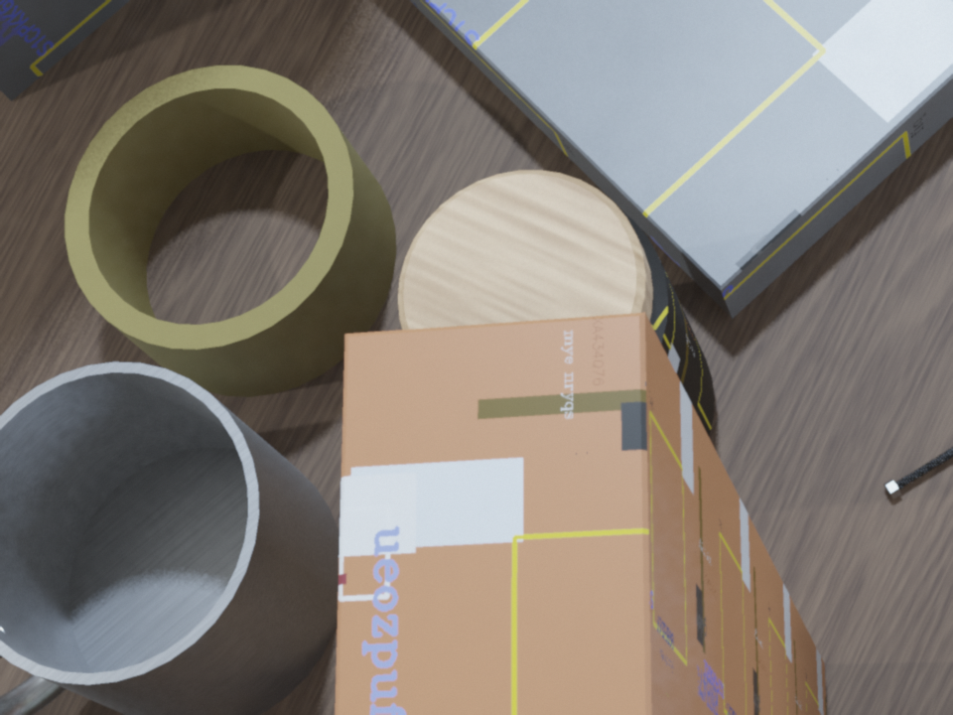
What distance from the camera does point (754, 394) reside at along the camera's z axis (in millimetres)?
680

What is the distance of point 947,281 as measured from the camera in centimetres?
67.7

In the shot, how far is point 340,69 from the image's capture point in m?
0.747

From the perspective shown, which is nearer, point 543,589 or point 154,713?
point 543,589

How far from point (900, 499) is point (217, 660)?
0.200 m

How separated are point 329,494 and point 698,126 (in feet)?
0.517

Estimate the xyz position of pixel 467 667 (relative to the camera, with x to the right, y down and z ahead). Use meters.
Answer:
(-0.001, 0.048, 0.357)

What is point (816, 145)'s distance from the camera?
67.1cm

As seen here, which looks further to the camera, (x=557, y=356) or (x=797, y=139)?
(x=797, y=139)

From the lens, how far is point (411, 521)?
0.367 metres

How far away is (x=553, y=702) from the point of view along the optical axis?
352 millimetres

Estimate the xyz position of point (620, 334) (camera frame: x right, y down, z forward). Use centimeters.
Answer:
(2.3, -0.4, 36.8)

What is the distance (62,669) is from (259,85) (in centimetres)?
18.4

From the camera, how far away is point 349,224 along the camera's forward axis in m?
0.677

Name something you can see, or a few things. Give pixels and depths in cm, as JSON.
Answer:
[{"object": "bolt", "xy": [916, 474], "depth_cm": 65.8}]

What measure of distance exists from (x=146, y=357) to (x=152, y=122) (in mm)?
76

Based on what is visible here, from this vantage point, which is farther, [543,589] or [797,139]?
[797,139]

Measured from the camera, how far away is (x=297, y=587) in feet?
2.140
